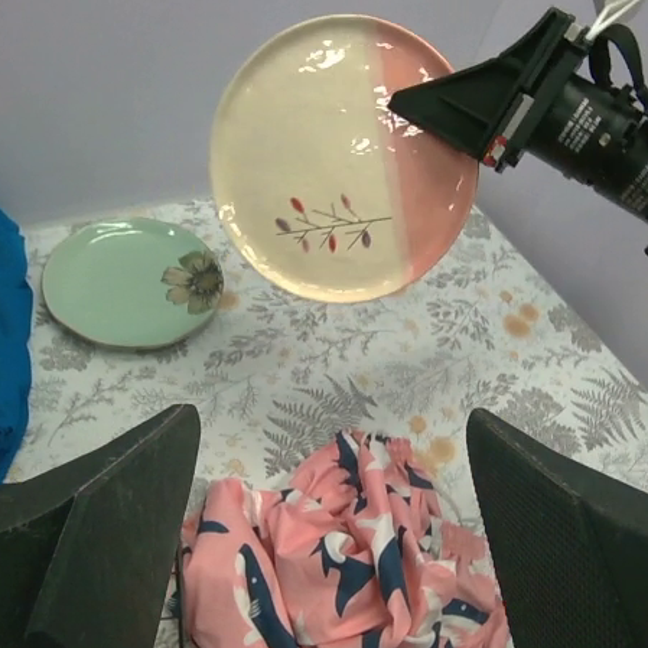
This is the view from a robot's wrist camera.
right or left: where does the cream-and-pink plate located at column 342, row 202 have to go to get to the mint green plate located at column 129, row 282? Answer: Left
Would the robot find the mint green plate located at column 129, row 282 narrow enough for its fingers, which open to 18 in? Answer: Yes
